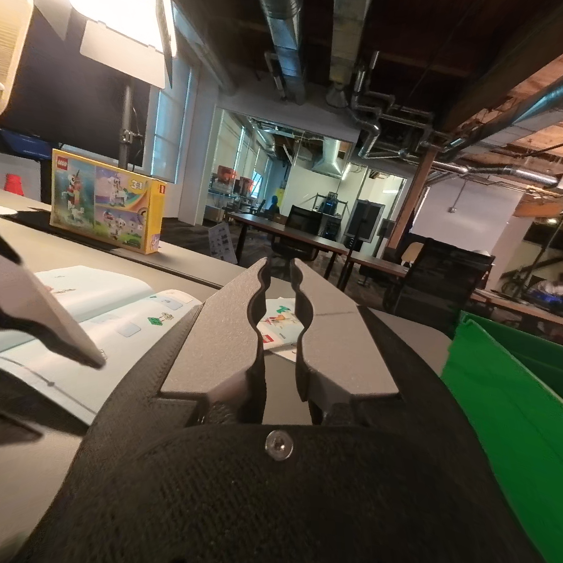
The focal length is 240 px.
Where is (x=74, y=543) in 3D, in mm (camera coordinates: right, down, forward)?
(-34, 43, 38)

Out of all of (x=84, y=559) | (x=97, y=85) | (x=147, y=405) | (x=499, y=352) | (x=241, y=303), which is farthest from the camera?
(x=97, y=85)

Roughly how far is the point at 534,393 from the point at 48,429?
0.981 feet

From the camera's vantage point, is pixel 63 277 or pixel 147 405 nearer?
pixel 147 405

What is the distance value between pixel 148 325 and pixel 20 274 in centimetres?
12.3

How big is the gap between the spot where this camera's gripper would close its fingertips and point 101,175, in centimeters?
46.2

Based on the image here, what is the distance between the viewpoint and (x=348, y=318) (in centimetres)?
8.9

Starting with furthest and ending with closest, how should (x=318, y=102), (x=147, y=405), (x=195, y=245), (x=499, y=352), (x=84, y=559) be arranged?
(x=318, y=102) > (x=195, y=245) > (x=499, y=352) > (x=147, y=405) > (x=84, y=559)

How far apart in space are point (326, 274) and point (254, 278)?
2.56m

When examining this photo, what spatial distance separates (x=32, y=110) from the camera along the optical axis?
125.9 cm

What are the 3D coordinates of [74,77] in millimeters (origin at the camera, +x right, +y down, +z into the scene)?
(-1207, -1188, 1378)

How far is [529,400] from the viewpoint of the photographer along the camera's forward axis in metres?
0.15

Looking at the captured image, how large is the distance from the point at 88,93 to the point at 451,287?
274.1 cm

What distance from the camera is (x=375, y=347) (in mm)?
77

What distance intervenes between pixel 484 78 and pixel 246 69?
3895mm

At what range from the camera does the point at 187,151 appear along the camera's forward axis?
4946mm

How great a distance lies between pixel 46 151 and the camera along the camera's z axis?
1.31 metres

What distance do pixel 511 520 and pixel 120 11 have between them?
0.82 m

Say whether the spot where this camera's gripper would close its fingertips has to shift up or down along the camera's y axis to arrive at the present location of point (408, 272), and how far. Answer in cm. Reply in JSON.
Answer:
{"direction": "up", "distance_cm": 5.5}

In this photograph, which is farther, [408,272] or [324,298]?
[408,272]

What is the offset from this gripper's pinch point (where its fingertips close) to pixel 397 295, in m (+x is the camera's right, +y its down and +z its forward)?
(0.922, 0.126, 1.719)

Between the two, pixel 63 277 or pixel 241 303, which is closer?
pixel 241 303

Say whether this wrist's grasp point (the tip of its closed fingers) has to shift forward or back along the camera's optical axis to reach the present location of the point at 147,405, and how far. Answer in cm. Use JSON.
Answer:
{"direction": "back", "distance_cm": 9.2}

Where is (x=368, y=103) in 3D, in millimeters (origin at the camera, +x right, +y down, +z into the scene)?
(1497, -3072, 4067)

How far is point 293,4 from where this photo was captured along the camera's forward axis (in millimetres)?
2312

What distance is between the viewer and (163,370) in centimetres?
7.0

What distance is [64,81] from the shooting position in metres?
1.34
